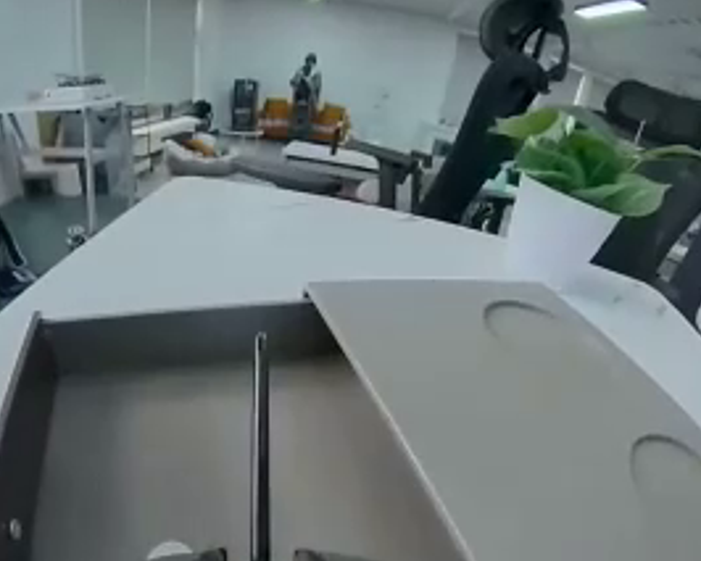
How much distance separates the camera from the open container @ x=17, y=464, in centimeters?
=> Approx. 9.8 cm.
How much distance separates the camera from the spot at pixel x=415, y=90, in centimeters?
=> Approx. 567.1 cm.
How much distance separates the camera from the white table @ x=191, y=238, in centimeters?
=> Approx. 34.0 cm.
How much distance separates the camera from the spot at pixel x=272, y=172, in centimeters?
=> Approx. 78.5 cm.
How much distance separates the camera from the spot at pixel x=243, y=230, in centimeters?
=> Approx. 37.7 cm.
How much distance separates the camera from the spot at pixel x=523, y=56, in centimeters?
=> Approx. 69.8 cm.
